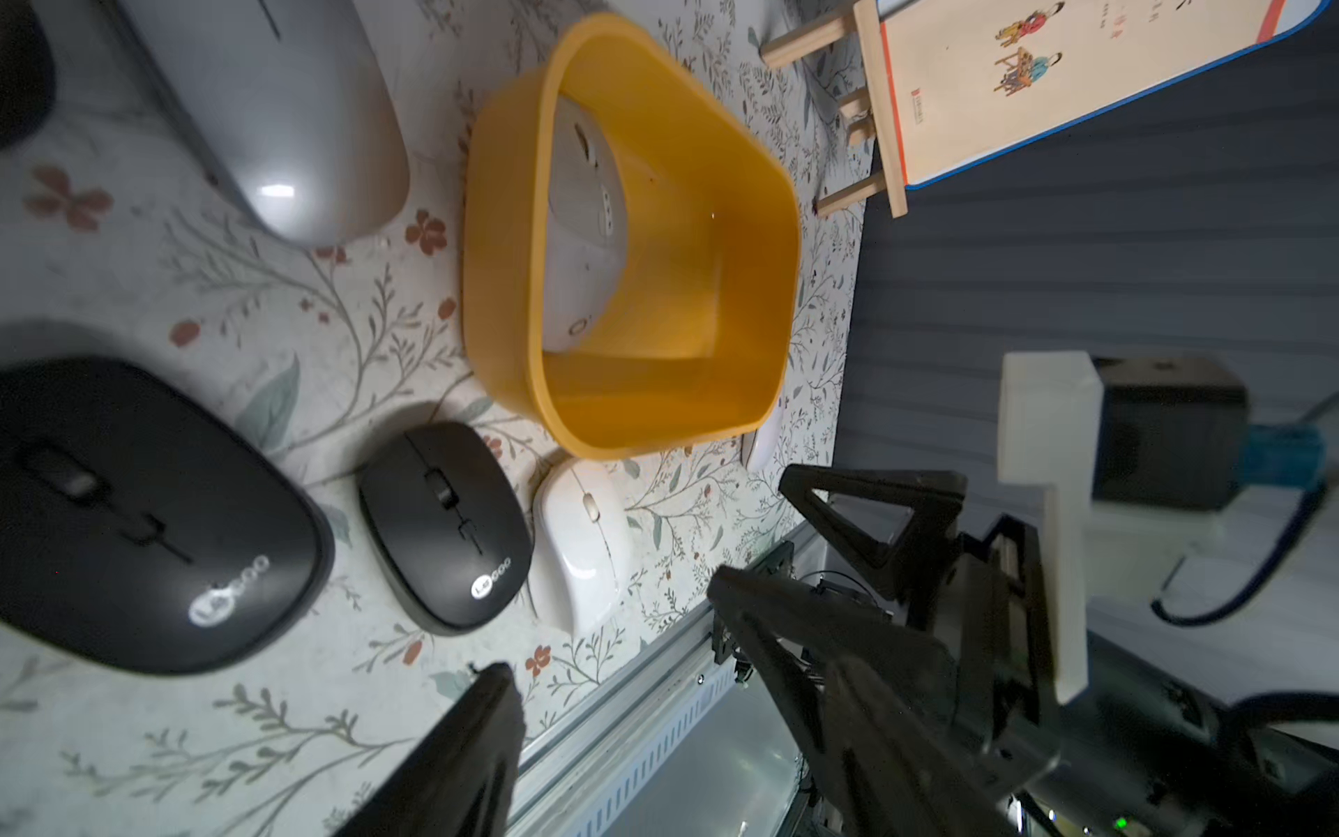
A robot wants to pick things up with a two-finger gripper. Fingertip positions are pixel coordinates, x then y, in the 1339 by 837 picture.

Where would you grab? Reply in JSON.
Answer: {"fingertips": [[379, 642], [529, 509]]}

